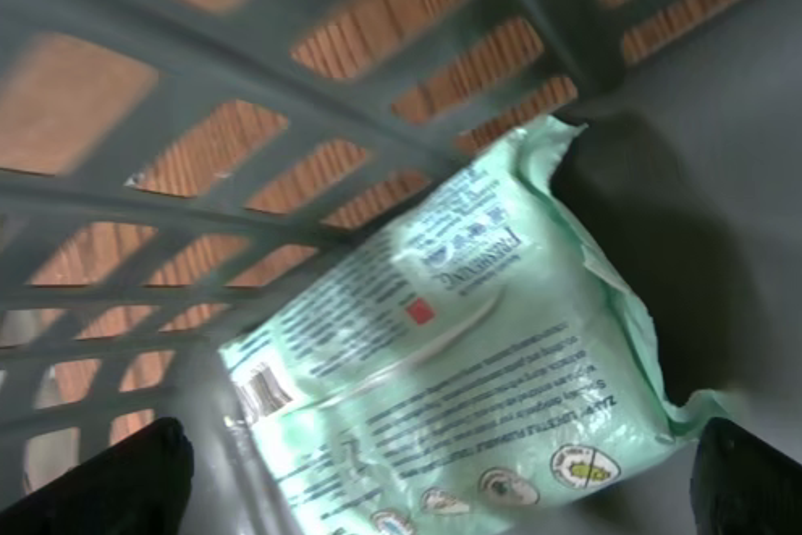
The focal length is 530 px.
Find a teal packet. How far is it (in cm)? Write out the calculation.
Position in the image: (447, 380)
Edge pixels: (388, 225), (531, 512)
Apparent span = sqrt((531 - 388)**2 + (512 - 225)**2) = 321 px
Real span ~ 7.1 cm
Distance = focal length * real span / apparent span = 530 * 7.1 / 321 = 11.7 cm
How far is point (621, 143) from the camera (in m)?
0.12
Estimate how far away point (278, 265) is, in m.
0.14
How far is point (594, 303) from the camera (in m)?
0.10
